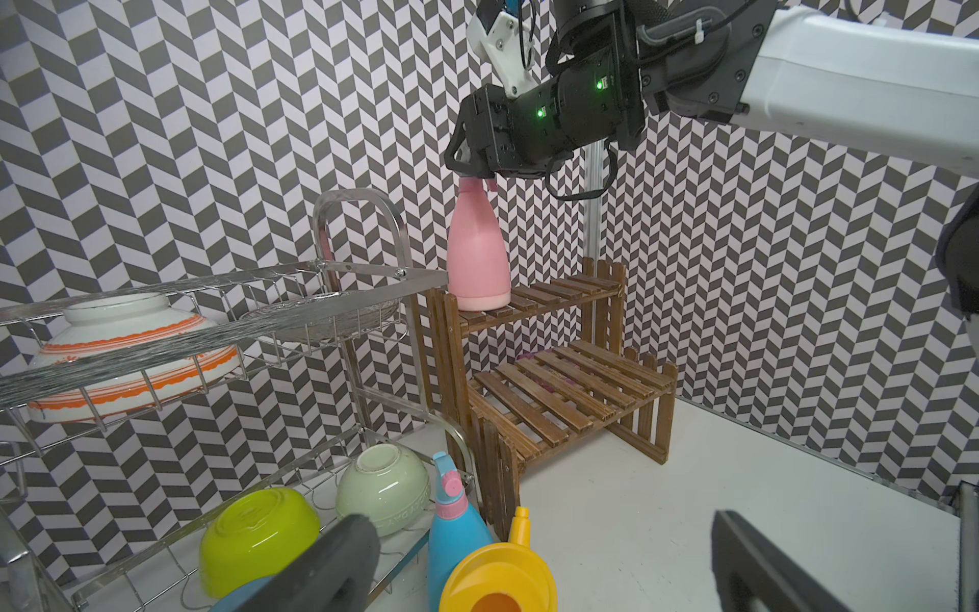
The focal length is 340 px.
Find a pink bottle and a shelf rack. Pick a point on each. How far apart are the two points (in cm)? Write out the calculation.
Pink bottle: at (477, 254), depth ≈ 39.2 cm
Shelf rack: at (562, 392), depth ≈ 46.2 cm
Gap in the image plane ≈ 19.5 cm
Depth gap = 46.2 − 39.2 = 7.0 cm
Distance = √(gap in the image plane² + depth gap²) = √(19.5² + 7.0²) = 20.7 cm
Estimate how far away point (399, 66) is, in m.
0.56
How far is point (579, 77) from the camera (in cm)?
25.7
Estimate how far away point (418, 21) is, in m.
0.55
